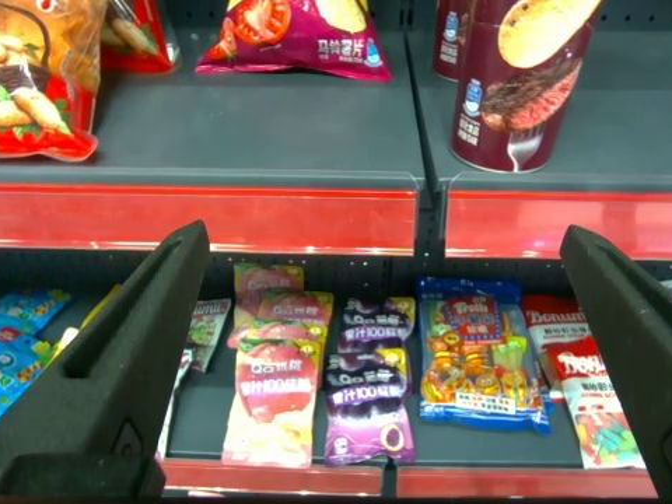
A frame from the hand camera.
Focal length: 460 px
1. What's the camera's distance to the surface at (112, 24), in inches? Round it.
16in
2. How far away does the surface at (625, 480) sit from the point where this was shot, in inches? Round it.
21in
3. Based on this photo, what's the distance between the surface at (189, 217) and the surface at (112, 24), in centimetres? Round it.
23cm
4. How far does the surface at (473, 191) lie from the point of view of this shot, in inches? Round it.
11in
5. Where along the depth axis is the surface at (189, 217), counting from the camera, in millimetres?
283mm
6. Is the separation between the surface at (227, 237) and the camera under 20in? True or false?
true
